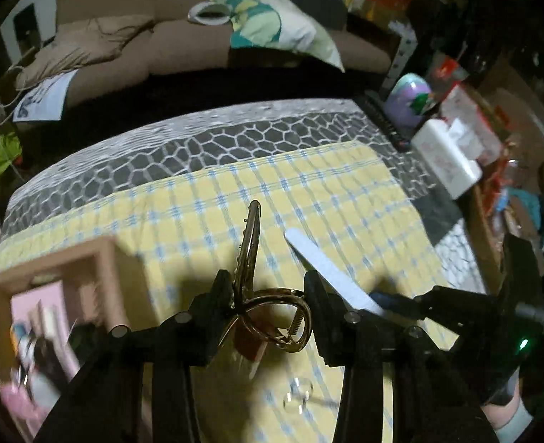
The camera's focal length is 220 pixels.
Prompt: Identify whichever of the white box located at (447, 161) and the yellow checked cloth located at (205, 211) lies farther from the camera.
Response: I'd go with the white box.

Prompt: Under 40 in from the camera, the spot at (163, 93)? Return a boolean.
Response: True

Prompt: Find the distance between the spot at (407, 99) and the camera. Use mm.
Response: 403 mm from the camera.

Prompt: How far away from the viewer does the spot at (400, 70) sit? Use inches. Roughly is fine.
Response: That's 52 in.

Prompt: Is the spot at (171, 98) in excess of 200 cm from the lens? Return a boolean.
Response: False

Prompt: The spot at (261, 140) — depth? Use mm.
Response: I'd estimate 327 mm.

